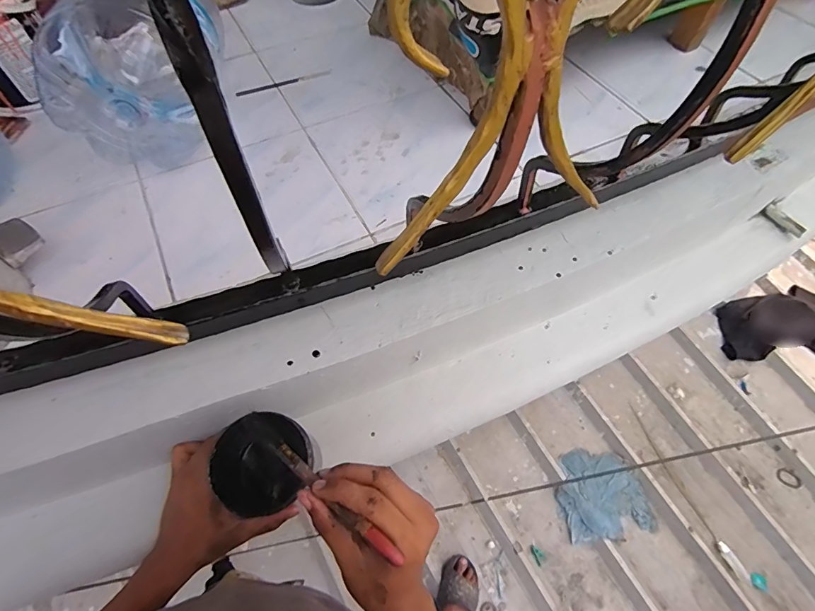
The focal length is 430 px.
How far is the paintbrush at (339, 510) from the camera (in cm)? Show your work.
Opposite edges: (273, 447), (401, 564)
Physical size across the line of sight ≈ 12.5 cm
Size in pixels = √((401 - 273)² + (564 - 447)²) = 173 px
Depth = focal length · physical size / size in pixels = 430 · 12.5 / 173 = 31.1 cm
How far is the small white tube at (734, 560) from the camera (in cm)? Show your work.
Opposite edges: (717, 541), (750, 583)
Physical size across the line of sight ≈ 16.2 cm
Size in pixels = √((750 - 717)² + (583 - 541)²) = 53 px
Depth = focal length · physical size / size in pixels = 430 · 16.2 / 53 = 131.4 cm
